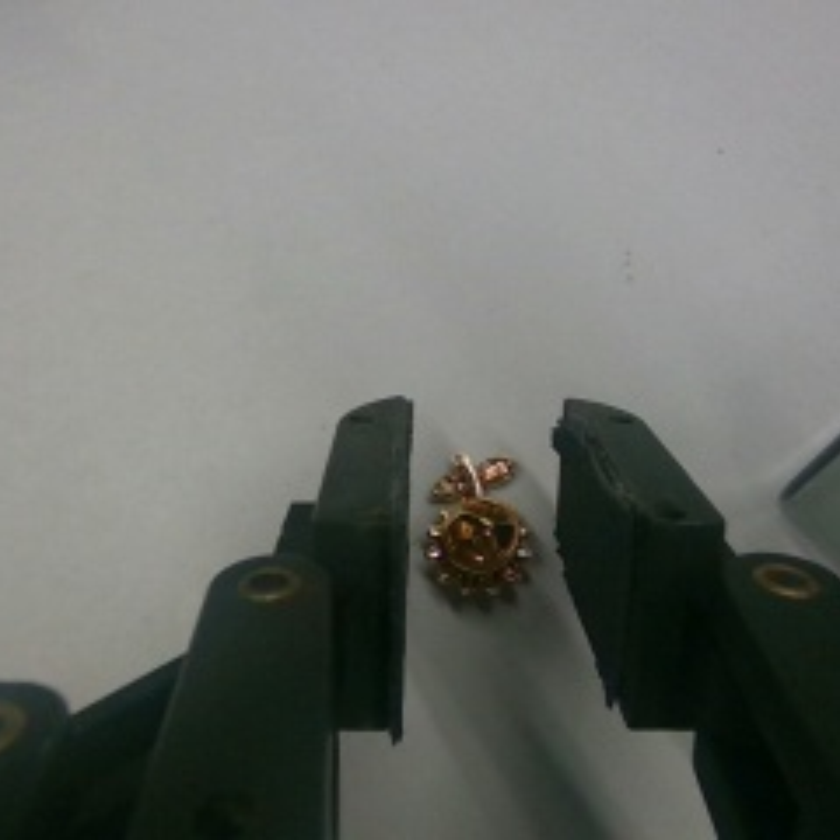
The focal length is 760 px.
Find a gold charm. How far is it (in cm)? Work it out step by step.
Pixel: (477, 551)
Opposite edges: (466, 455), (482, 594)
Size in the image = √((482 - 466)² + (594 - 455)²) = 140 px
Real size ≈ 2.1 cm
Depth = focal length · real size / size in the image = 760 · 2.1 / 140 = 11.4 cm
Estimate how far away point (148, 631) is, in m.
0.106
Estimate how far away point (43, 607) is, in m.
0.108
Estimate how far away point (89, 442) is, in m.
0.120
